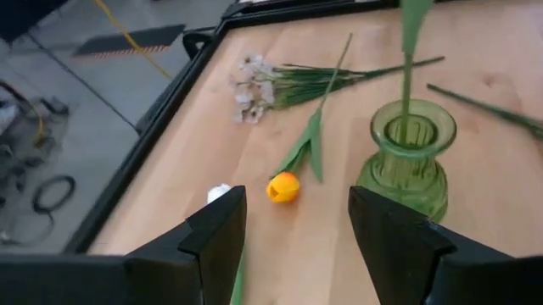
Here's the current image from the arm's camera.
What's the grasp width for the orange tulip, in inches? Leave out the unit.
1.5
Farther one, the orange tulip or the green vase?
orange tulip
